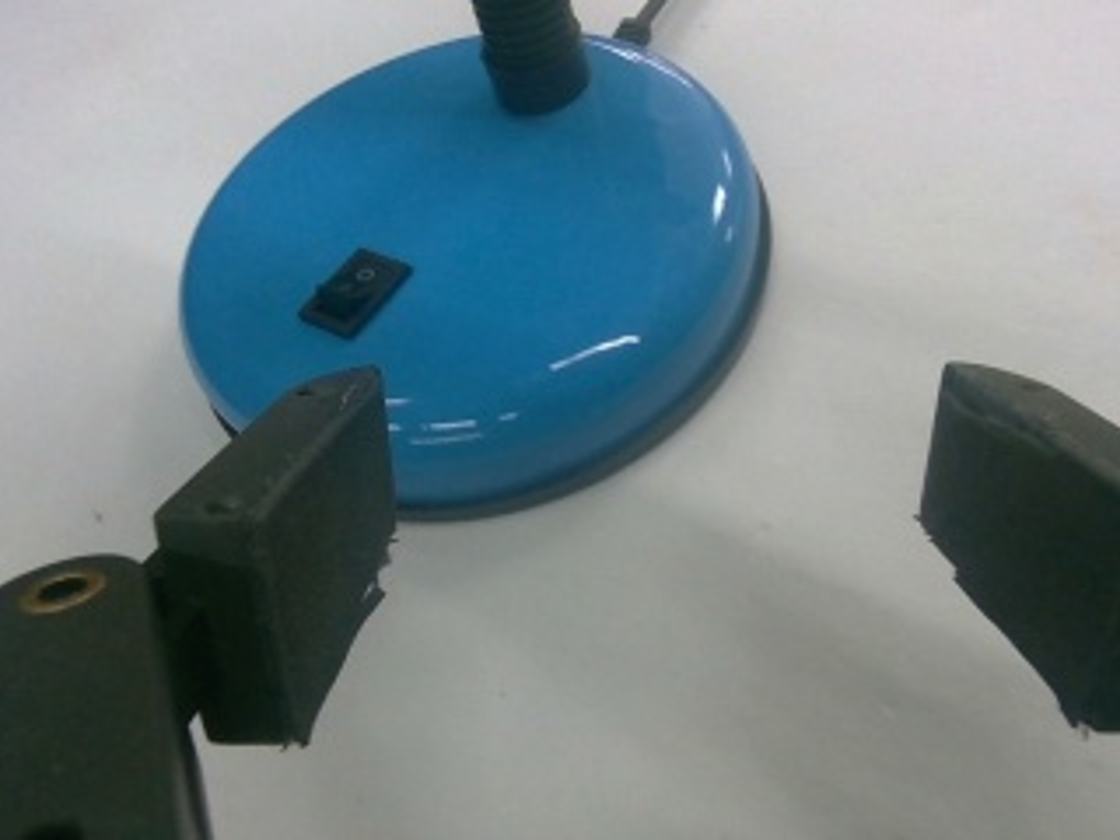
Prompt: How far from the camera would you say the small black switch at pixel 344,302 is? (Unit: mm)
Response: 160 mm or so.

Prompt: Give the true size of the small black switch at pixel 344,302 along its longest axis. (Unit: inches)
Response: Estimated 0.8 in.

